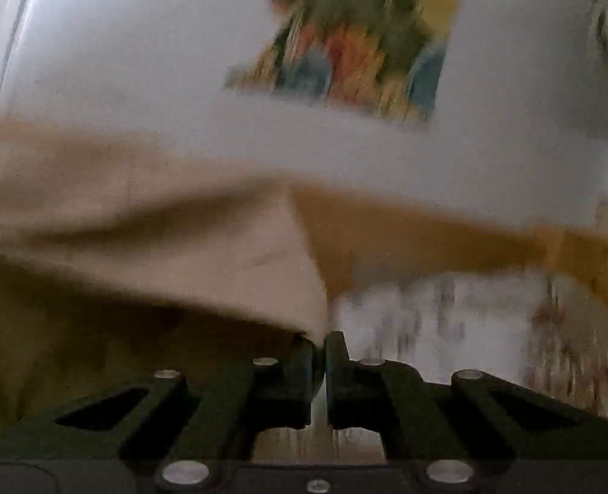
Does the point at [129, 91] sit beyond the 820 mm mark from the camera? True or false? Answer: false
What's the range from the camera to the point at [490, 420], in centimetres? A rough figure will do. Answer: The camera is 7 cm from the point at [490, 420].
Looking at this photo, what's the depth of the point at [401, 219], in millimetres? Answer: The point at [401, 219] sits about 451 mm away.
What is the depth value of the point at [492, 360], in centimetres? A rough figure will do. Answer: Around 29 cm.
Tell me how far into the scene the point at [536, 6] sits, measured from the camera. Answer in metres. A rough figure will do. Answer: 0.47 m.
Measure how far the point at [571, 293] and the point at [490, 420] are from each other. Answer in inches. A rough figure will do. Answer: approx 13 in
